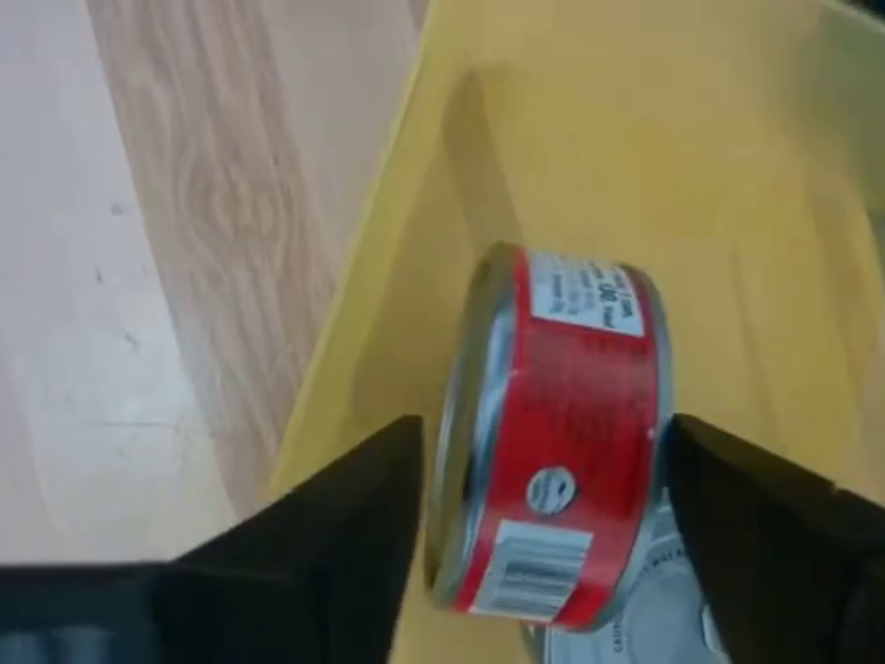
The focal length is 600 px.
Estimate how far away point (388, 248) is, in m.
0.180
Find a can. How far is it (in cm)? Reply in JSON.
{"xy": [542, 500], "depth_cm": 9.4}
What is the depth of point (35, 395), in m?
0.162
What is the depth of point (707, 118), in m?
0.189
